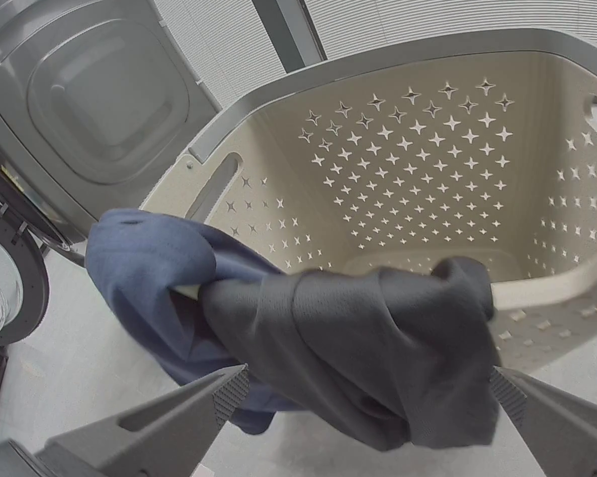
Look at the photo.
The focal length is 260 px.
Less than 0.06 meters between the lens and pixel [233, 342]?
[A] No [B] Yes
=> [A]
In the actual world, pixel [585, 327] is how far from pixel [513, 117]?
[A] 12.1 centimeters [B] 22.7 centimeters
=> [B]
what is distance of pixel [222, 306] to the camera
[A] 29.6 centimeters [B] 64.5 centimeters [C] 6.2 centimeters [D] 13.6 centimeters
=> [D]
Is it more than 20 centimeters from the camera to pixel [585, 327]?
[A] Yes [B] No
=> [B]
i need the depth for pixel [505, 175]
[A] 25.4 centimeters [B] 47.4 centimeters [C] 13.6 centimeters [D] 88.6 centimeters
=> [A]
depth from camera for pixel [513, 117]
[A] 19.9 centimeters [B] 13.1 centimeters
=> [A]
